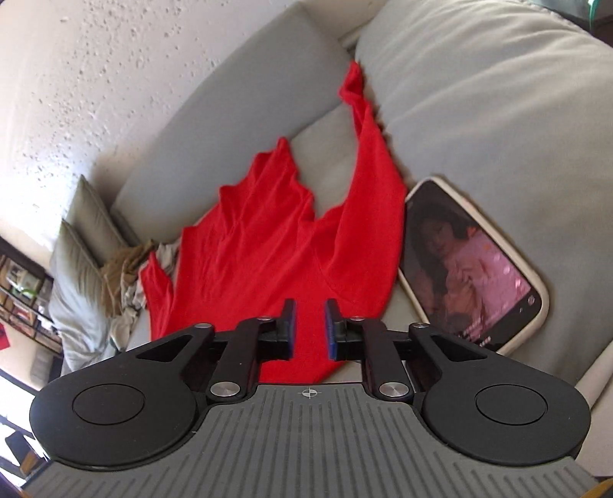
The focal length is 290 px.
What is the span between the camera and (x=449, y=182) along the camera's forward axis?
0.721 feet

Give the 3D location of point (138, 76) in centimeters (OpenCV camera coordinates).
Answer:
(-50.7, -48.0, 61.2)

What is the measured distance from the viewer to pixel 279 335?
97 millimetres

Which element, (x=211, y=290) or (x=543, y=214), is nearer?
(x=543, y=214)

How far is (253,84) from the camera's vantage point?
55.5 centimetres

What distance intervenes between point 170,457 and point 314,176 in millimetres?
424

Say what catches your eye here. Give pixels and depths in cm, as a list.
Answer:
- phone (471,264): 17.8 cm

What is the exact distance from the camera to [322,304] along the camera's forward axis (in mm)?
258

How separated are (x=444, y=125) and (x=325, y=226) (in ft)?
0.540

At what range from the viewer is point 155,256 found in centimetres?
66.8

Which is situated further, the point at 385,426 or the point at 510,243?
the point at 510,243

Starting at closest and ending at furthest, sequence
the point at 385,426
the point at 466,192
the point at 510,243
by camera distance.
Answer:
the point at 385,426
the point at 510,243
the point at 466,192

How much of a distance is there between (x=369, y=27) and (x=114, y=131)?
2.703ft

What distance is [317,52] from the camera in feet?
1.624

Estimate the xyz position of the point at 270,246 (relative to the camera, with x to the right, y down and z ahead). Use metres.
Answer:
(-0.061, 0.005, 0.402)

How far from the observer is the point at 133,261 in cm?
73.1

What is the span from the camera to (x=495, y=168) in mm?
173

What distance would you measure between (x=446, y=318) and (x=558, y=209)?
0.106 meters
